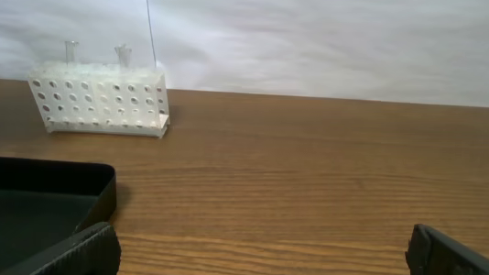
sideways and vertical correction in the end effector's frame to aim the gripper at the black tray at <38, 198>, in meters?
left by 0.258 / down by 0.134

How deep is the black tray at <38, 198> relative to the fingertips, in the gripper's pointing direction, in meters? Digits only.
0.194

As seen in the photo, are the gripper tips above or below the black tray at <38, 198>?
below

